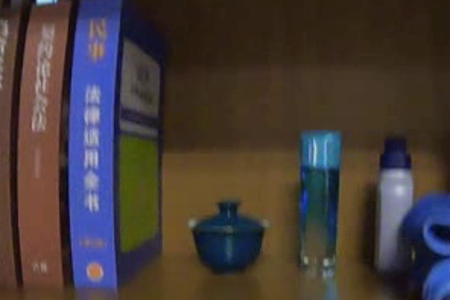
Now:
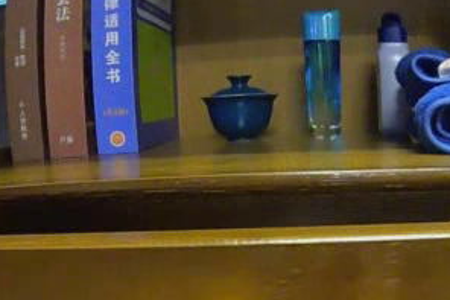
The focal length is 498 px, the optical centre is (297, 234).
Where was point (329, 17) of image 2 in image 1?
[329, 139]
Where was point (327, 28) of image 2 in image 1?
[326, 152]
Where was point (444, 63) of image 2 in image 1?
out of view
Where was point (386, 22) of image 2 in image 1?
[390, 146]
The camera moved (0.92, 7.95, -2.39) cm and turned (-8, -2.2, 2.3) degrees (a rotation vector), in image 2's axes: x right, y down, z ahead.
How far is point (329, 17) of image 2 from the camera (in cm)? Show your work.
Same point in image 1: (329, 139)
Lens distortion: too large to triangulate
Depth ≈ 42.0 cm
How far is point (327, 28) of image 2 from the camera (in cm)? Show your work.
Same point in image 1: (326, 152)
Lens distortion: too large to triangulate
Depth ≈ 42.3 cm
